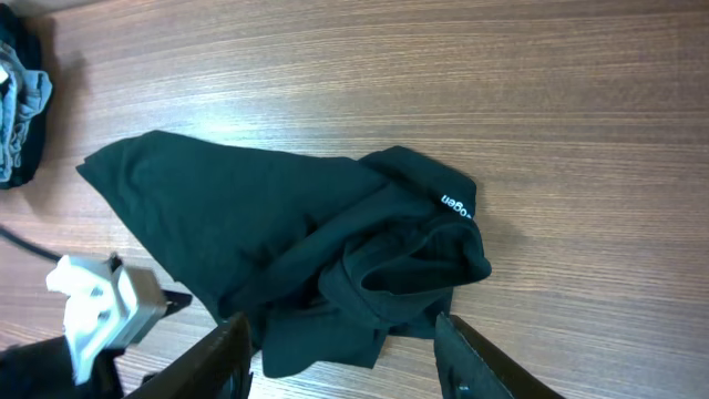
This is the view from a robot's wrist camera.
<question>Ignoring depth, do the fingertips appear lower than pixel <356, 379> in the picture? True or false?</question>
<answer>False</answer>
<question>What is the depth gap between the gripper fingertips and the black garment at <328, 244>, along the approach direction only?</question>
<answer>0.225 metres</answer>
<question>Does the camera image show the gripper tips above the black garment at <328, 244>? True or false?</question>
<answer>False</answer>
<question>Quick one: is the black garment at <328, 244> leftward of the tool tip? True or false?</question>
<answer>True</answer>
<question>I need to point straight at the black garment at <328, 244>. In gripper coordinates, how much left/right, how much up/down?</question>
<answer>Left 0.023 metres, down 0.113 metres</answer>
